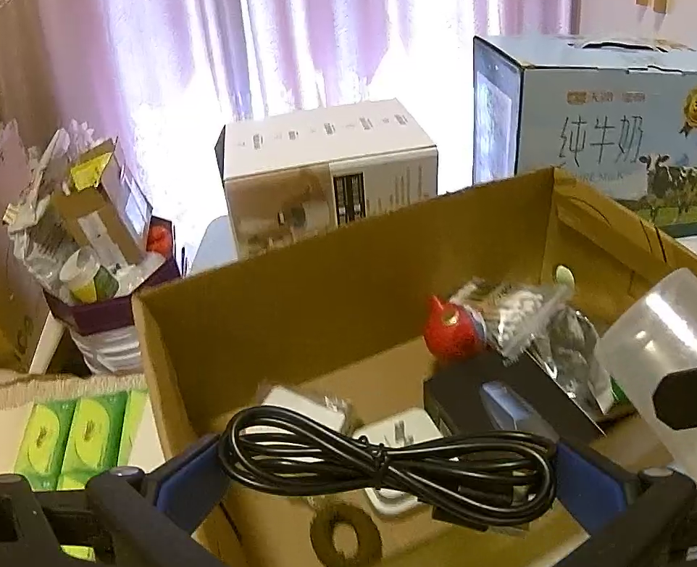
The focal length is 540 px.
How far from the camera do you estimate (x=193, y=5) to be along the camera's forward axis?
118.7cm

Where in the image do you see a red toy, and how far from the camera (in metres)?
[453,333], 0.357 metres

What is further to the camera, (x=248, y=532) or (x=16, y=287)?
(x=16, y=287)

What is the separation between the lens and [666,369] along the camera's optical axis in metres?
0.153

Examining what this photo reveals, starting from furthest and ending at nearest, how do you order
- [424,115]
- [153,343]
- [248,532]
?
[424,115] → [248,532] → [153,343]

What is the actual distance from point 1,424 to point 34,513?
87.9 centimetres

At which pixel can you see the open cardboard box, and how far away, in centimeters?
(348, 286), 37.5 centimeters

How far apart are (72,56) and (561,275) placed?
1.363 meters

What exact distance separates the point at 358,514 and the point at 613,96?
38.7cm

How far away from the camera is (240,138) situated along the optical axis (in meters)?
0.473

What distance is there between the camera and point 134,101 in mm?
1323

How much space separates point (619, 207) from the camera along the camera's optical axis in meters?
0.345

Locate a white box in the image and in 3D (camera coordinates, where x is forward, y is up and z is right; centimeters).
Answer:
(327,177), at (42.5, 8.4, -1.8)

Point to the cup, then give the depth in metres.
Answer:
[682,358], 0.150 metres

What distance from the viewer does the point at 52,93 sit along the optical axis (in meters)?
1.279

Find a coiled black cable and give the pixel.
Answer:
[385, 467]

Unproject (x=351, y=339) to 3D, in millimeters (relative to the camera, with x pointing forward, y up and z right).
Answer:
(404, -42, 2)

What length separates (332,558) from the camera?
0.287m

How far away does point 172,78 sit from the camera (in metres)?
1.302

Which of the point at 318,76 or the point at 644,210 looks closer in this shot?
the point at 644,210

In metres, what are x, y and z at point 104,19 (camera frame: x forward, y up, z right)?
(1.183, 0.684, -0.641)

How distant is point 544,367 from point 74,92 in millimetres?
1422
